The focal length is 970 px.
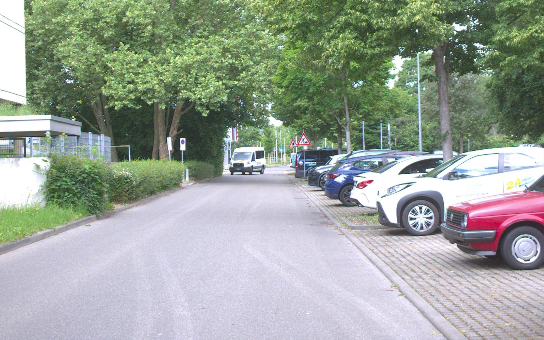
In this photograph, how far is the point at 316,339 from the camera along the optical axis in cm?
831

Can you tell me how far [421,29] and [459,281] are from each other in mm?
8526

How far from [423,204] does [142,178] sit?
14.4 metres

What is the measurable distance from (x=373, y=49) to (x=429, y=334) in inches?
550

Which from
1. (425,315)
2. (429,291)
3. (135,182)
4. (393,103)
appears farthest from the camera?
(393,103)

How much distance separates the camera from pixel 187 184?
151ft

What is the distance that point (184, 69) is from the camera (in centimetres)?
5386

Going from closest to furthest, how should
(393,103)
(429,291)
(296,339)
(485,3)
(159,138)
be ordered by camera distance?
(296,339)
(429,291)
(485,3)
(393,103)
(159,138)

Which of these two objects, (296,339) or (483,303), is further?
(483,303)

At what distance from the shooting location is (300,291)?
36.8ft

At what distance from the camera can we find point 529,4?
19198mm

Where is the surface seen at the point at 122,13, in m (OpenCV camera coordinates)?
(-8.27, -8.52, 54.37)

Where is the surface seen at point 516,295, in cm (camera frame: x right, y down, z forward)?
(261, 135, 1029)

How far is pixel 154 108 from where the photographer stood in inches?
2539

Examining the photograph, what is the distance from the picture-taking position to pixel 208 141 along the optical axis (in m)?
70.0

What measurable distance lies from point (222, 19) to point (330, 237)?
38117mm

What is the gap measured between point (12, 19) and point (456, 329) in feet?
98.4

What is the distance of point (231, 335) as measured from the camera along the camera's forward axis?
8.47 m

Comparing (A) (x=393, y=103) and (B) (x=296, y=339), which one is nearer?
(B) (x=296, y=339)

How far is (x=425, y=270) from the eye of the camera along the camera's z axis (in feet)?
42.0

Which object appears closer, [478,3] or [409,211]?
[409,211]

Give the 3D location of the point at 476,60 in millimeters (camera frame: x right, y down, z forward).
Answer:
(4780, -2435, 22477)

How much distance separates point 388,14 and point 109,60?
1449 inches
